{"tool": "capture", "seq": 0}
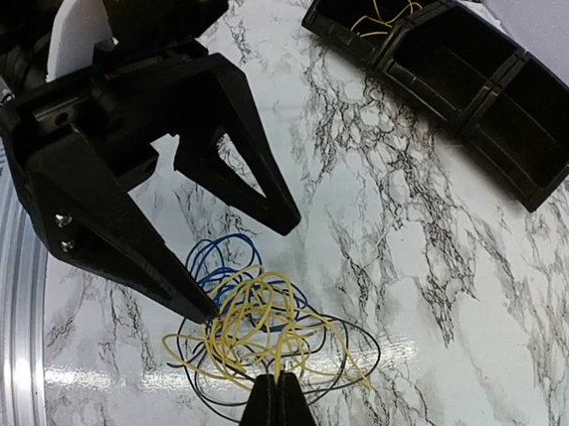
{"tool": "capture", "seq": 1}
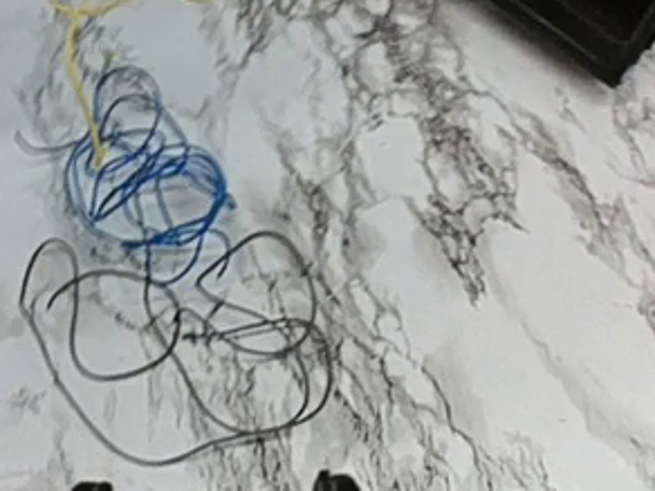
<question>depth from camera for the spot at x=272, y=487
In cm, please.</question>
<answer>About 35.8 cm.</answer>
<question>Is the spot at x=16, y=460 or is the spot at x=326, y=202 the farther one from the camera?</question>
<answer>The spot at x=326, y=202.</answer>
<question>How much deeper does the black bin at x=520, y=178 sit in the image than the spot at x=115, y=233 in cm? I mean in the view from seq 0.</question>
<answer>About 20.8 cm.</answer>
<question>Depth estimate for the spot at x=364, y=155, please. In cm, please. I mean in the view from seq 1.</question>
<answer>About 44.9 cm.</answer>
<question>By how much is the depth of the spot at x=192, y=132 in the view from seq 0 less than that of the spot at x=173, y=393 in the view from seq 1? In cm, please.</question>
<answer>21.1 cm.</answer>
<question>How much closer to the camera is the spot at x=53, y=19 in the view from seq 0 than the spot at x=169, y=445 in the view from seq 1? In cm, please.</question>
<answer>24.5 cm.</answer>
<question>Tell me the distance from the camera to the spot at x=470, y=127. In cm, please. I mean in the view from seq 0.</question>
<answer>About 32.2 cm.</answer>
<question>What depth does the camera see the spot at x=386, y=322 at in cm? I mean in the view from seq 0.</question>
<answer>About 28.4 cm.</answer>
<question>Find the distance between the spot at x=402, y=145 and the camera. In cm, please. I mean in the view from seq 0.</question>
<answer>About 36.0 cm.</answer>
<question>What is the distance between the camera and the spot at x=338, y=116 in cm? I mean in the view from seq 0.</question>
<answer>About 37.3 cm.</answer>
